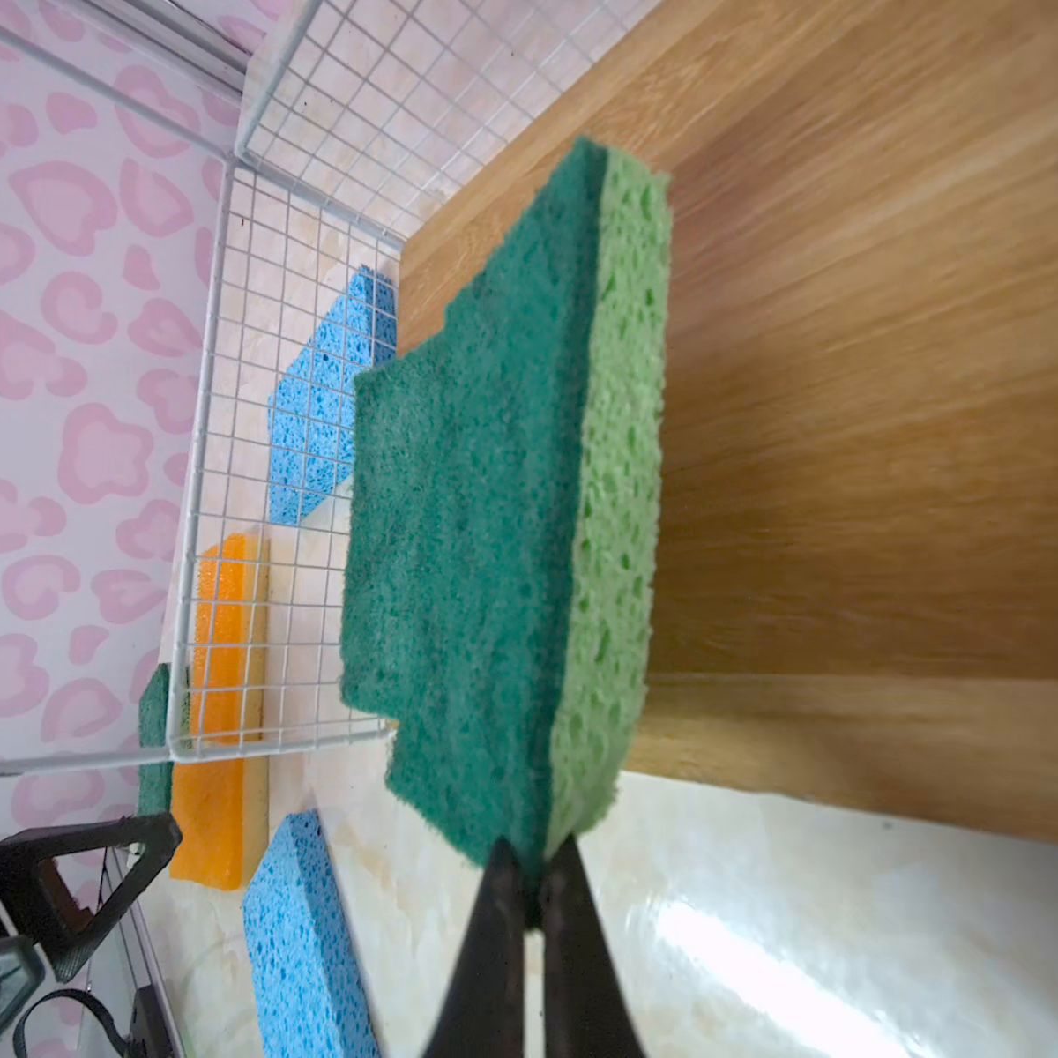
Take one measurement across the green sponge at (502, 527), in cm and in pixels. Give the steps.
True span ≈ 11.0 cm
Edge pixels: (483, 863), (520, 219)
Apparent span = sqrt((520 - 483)^2 + (863 - 219)^2) = 645 px
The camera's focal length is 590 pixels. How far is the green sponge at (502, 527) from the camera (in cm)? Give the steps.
Distance from the camera = focal length * true span / apparent span = 590 * 11.0 / 645 = 10.1 cm
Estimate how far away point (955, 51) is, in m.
0.108
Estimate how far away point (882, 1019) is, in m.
0.111
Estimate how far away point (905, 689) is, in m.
0.103
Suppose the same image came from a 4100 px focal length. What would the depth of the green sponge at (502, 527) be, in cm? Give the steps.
Distance from the camera = focal length * true span / apparent span = 4100 * 11.0 / 645 = 69.9 cm
